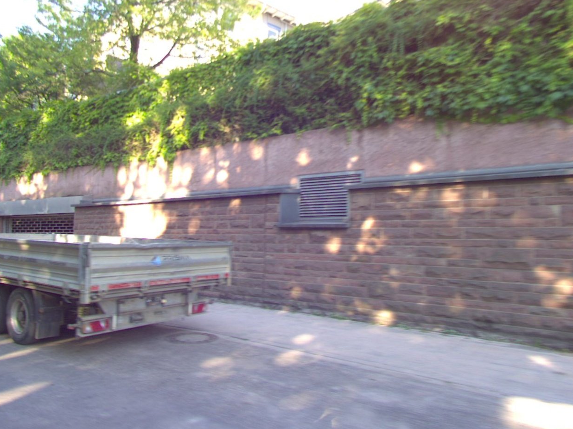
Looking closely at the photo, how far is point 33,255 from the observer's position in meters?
5.54

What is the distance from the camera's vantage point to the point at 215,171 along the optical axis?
36.6 ft

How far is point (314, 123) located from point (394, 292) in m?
3.93

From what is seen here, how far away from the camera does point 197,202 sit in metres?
10.6

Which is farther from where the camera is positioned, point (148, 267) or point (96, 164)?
point (96, 164)

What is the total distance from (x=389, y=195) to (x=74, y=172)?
10897 millimetres

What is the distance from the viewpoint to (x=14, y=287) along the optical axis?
6879 mm

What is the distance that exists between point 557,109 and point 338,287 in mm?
4277

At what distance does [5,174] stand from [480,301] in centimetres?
1703

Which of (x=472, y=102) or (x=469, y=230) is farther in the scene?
(x=472, y=102)

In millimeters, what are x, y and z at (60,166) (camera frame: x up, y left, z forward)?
(1574, 7612, 15024)

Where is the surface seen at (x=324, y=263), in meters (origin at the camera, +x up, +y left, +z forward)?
(-0.87, -0.69, 8.60)

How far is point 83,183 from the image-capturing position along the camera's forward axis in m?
14.3

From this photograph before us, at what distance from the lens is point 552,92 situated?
7183 mm

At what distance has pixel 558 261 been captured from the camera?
21.6ft

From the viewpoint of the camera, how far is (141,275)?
5.51 meters

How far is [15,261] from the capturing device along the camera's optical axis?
19.2 ft

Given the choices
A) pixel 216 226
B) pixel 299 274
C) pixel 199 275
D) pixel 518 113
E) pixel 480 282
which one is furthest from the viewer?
pixel 216 226

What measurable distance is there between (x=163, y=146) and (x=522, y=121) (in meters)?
8.35

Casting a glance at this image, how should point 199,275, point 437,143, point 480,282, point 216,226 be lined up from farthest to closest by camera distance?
1. point 216,226
2. point 437,143
3. point 480,282
4. point 199,275

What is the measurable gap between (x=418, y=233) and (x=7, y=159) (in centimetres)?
1621

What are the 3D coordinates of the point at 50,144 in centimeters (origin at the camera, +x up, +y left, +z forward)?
(243, 843, 1588)
